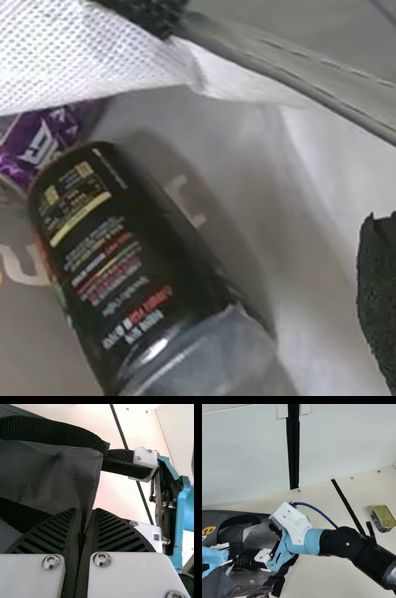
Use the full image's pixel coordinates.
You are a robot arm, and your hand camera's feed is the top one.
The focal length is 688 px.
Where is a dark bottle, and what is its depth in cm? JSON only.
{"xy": [129, 271], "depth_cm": 26.9}
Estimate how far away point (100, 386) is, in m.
0.262
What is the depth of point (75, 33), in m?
0.122
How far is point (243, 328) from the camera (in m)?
0.251
